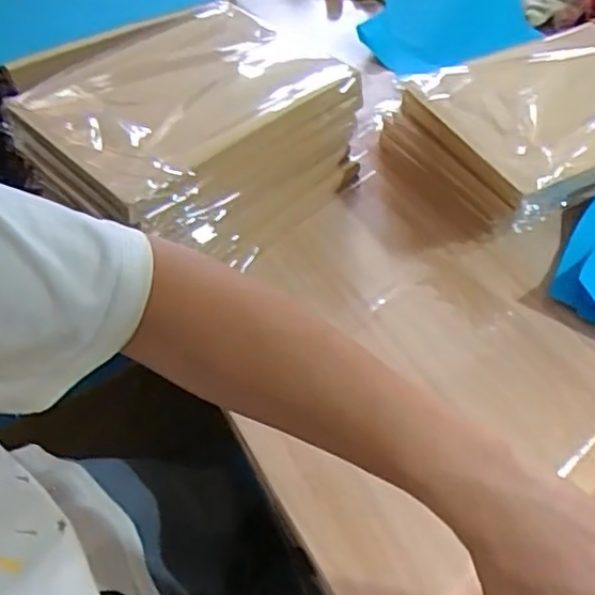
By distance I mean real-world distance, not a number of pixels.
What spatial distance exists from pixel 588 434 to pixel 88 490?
468mm

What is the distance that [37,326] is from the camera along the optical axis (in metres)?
0.347

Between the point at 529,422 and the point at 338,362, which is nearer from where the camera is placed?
the point at 338,362

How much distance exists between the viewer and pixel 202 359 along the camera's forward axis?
14.79 inches

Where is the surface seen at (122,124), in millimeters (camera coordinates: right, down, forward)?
(-165, -163, 630)

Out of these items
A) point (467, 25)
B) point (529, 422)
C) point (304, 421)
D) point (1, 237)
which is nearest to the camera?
point (1, 237)

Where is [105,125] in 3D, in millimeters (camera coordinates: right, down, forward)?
(-181, -162, 631)

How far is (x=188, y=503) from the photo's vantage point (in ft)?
2.455

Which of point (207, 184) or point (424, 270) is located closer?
point (207, 184)

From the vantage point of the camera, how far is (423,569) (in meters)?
0.522

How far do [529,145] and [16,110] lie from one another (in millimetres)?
513

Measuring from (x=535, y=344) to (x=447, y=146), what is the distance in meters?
0.242

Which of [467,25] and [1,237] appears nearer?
[1,237]

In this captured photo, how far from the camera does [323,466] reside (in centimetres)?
56.6

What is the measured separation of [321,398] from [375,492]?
222 mm

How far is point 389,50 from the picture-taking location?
1.019 meters

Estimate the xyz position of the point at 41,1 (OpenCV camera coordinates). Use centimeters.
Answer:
(-33.7, -38.9, 88.2)

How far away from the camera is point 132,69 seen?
0.685 meters

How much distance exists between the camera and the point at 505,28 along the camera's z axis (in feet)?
3.425

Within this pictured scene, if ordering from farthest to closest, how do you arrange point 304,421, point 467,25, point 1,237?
1. point 467,25
2. point 304,421
3. point 1,237

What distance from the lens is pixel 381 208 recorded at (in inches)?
31.19

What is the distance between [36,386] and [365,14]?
894mm

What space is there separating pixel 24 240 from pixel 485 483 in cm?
26.6
